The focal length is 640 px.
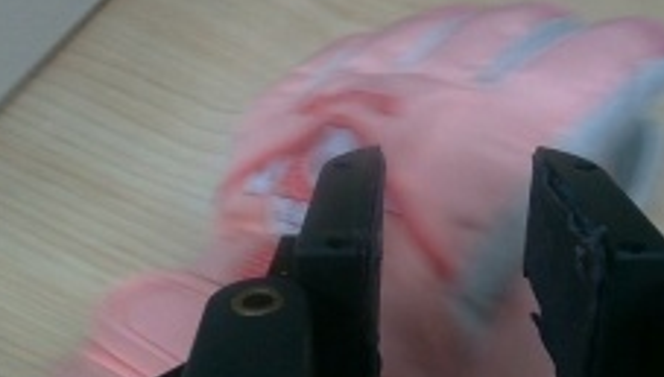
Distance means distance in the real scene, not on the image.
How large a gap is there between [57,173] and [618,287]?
224mm

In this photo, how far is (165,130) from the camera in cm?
25.4

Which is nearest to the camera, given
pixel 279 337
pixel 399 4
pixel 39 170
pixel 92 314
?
pixel 279 337

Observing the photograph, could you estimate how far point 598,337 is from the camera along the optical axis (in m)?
0.072

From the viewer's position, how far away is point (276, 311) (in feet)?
0.226

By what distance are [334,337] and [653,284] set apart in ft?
0.122

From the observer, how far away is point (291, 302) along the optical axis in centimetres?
7.0

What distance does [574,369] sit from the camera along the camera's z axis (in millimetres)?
77

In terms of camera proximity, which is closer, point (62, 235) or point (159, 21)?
point (62, 235)

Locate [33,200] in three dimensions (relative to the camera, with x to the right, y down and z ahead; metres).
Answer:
(-0.108, 0.004, 0.243)

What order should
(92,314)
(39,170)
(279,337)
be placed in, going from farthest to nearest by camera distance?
(39,170) > (92,314) > (279,337)

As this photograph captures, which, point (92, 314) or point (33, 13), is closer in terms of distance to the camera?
point (92, 314)

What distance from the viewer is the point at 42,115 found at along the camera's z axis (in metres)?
0.262

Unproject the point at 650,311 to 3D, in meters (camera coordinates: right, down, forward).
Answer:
(0.037, 0.014, 0.070)

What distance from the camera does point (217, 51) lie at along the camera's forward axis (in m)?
0.272

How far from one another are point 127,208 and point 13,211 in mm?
41

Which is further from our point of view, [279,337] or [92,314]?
[92,314]

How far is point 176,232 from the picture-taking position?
23.2 centimetres

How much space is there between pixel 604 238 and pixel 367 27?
0.214 meters

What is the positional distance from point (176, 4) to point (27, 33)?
61 mm

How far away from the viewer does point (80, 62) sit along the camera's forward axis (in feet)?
0.899

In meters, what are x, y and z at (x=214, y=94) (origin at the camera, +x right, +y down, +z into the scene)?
(-0.046, -0.038, 0.260)
